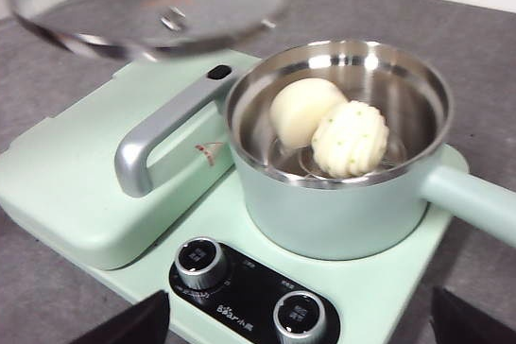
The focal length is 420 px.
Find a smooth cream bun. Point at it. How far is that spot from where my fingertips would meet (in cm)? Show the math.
Where the fingertips would meet: at (302, 303), depth ≈ 12.3 cm
Smooth cream bun: at (305, 110), depth ≈ 32.4 cm
Ahead = object depth − fingertip depth = 32.4 − 12.3 = 20.1 cm
Right of the fingertips ≈ 0.4 cm
Down from the fingertips ≈ -9.9 cm
Straight-line distance = √(ahead² + right² + down²) = √(20.1² + 0.4² + (-9.9)²) = 22.4 cm
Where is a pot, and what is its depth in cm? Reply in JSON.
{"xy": [349, 212], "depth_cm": 27.3}
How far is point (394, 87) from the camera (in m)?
0.333
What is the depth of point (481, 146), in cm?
46.4
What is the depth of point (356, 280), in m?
0.303
